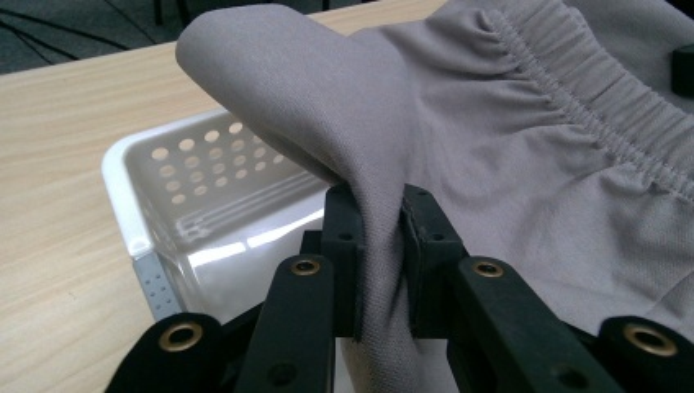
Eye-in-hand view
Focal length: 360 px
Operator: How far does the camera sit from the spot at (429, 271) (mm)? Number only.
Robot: 77
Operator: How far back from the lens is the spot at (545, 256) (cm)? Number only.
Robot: 13.9
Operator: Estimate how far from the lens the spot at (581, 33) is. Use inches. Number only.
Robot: 6.3
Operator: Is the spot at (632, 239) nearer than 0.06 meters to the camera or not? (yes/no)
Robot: No.
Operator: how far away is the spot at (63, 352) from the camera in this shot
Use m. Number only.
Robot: 0.199
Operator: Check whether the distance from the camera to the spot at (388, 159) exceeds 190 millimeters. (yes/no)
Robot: No.
